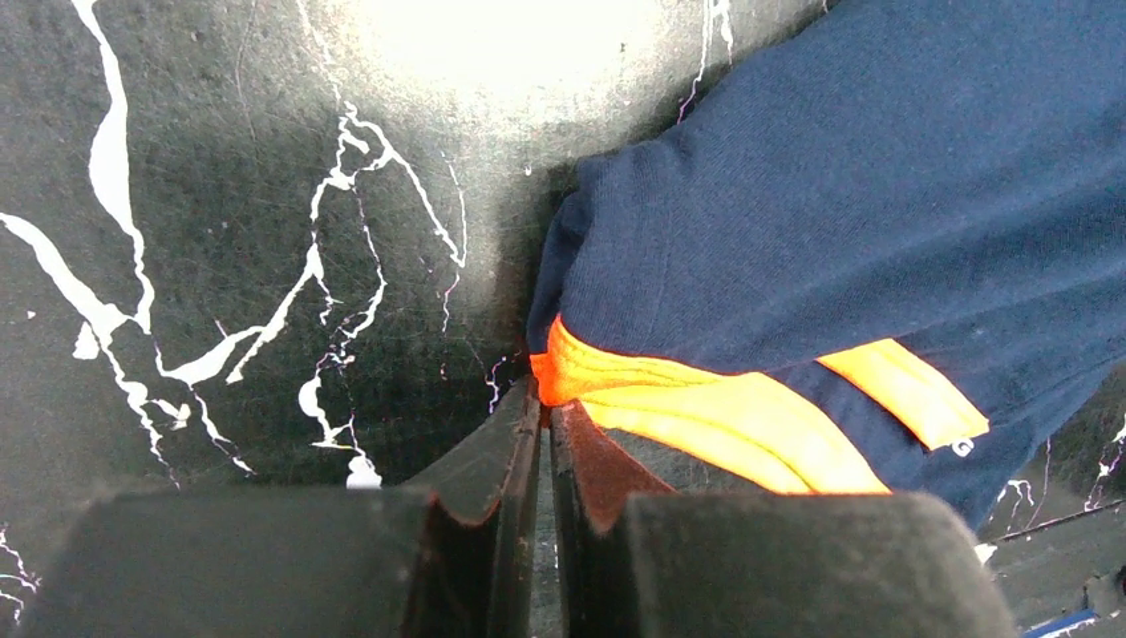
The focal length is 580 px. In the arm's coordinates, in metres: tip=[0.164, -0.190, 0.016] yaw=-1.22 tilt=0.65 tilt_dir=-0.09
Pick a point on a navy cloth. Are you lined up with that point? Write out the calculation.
Navy cloth: at (878, 198)
Going straight down, the gripper lands at: (540, 388)
Offset right in the picture ≈ 0.074 m
Offset up in the picture ≈ 0.050 m
Picture right, in the arm's axes = (cos(yaw), sin(yaw)) = (cos(-1.22), sin(-1.22)) = (0.344, -0.939)
Picture up, in the arm's axes = (-sin(yaw), cos(yaw)) = (0.939, 0.344)
Move = offset right * picture right + offset up * picture up = 0.074 * (0.344, -0.939) + 0.050 * (0.939, 0.344) = (0.072, -0.052) m
Goal = tip + move = (0.164, -0.190) + (0.072, -0.052) = (0.236, -0.242) m
Distance to move = sqrt(0.072^2 + (-0.052)^2) = 0.089 m
Lined up (within 0.02 m)? 0.089 >= 0.02, so no
